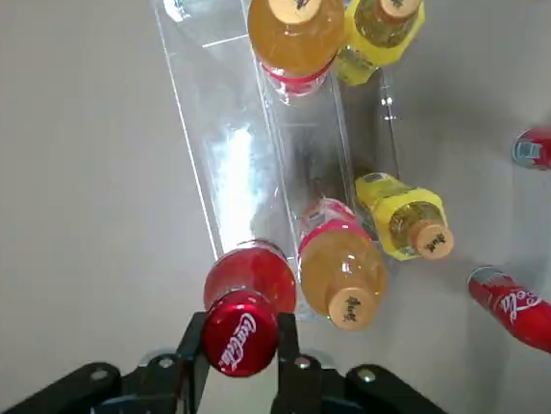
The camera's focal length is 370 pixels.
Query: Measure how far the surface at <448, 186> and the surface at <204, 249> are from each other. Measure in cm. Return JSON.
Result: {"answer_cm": 34.8}
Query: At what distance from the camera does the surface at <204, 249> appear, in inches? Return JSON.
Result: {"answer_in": 21.2}
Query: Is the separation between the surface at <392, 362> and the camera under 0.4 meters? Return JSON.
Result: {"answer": false}
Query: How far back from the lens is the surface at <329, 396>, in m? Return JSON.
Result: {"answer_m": 0.099}
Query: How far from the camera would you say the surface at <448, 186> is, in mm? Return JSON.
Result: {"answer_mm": 502}
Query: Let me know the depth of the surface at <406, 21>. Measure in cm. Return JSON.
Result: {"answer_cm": 27.6}
